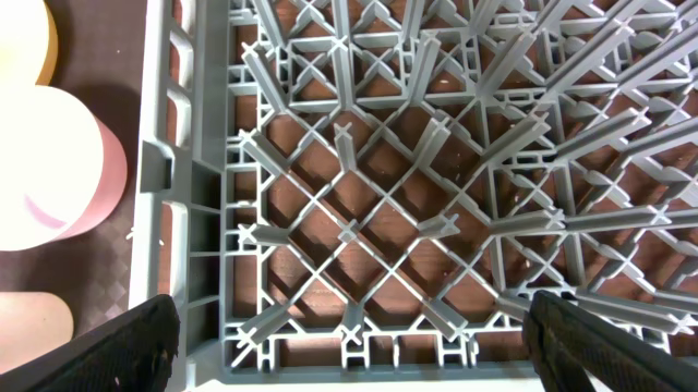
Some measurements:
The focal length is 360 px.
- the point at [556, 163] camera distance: 26.1 cm
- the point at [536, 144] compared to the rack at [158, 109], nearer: the rack at [158, 109]
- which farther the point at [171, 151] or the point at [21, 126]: the point at [21, 126]
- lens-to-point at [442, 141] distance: 20.1 cm
